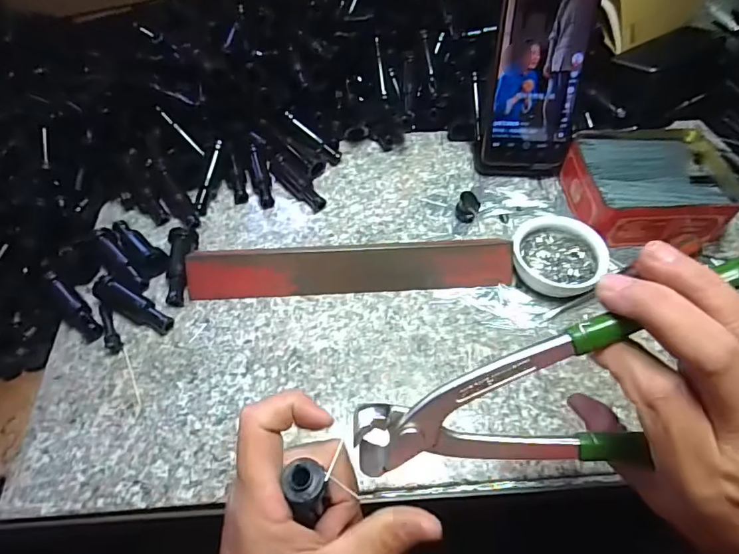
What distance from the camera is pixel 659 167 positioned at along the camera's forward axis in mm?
443

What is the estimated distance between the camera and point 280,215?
448mm

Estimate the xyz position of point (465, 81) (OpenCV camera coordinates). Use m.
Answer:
(0.098, -0.199, 0.492)

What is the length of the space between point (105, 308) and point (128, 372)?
6.3 cm

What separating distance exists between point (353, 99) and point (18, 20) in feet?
1.487

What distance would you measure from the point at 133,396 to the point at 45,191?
0.217 metres

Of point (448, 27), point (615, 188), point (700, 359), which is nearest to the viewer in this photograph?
point (700, 359)

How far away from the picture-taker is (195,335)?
370 millimetres

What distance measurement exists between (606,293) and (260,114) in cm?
40.5

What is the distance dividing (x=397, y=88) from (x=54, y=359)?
15.95 inches

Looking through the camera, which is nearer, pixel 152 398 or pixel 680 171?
pixel 152 398

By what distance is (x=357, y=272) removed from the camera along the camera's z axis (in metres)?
0.409

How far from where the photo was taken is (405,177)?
18.83 inches

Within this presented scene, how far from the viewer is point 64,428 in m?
0.329

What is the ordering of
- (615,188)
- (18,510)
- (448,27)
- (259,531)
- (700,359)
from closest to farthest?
(700,359) → (259,531) → (18,510) → (615,188) → (448,27)

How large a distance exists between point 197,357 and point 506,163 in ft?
1.065

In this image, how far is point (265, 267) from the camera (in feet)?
1.302

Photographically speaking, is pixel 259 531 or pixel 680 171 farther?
pixel 680 171

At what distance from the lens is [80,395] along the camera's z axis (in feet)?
1.126

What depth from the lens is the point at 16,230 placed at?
410 millimetres

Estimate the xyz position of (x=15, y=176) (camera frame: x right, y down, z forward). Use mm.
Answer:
(-308, -88, 421)

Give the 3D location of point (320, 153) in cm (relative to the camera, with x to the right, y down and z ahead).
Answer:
(-4.8, -12.2, 47.8)
